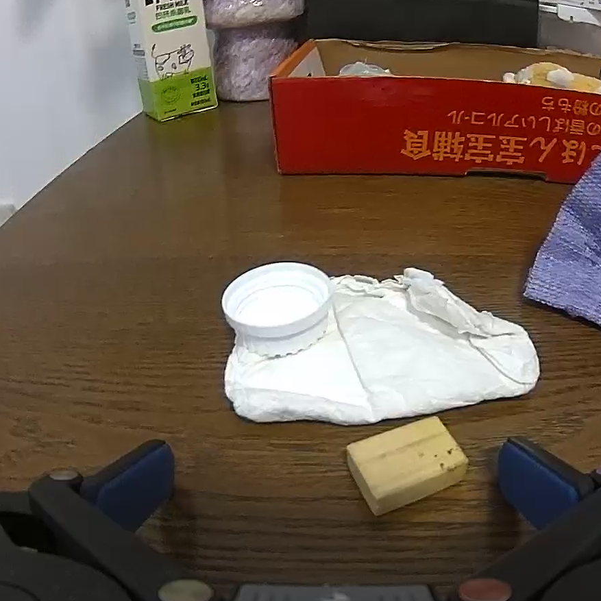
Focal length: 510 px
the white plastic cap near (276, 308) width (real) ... 3.9 cm
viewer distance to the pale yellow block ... 14.3 cm
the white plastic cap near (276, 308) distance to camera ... 18.2 cm
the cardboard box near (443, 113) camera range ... 31.0 cm
